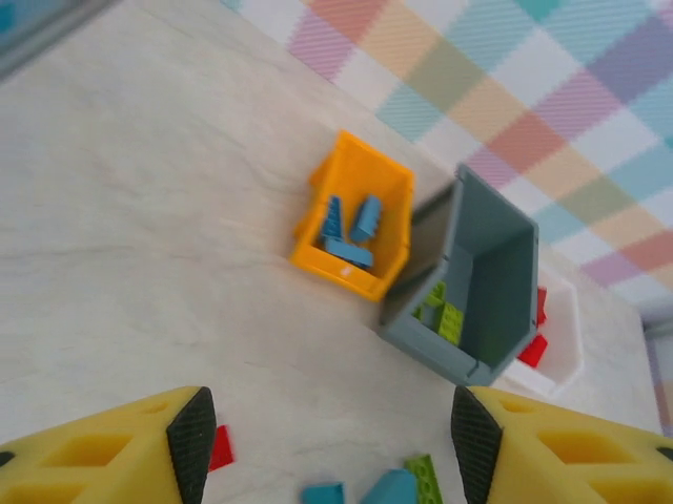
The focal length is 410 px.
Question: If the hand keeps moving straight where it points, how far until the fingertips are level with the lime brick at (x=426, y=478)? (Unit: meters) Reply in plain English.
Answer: The forward offset of the lime brick at (x=426, y=478) from the gripper's fingertips along the gripper's axis is 0.23m.

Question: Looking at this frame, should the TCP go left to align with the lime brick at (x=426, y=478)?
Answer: no

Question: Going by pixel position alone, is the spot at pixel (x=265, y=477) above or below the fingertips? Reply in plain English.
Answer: In the 2D image, the spot at pixel (x=265, y=477) is below the fingertips.

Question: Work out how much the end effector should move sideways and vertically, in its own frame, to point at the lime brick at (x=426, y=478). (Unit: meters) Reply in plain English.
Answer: To center the lime brick at (x=426, y=478) on the tool axis, the gripper moves 0.11m to the right and 0.35m down.

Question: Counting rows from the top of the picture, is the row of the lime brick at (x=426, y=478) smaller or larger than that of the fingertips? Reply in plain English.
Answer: The row number is larger for the lime brick at (x=426, y=478).

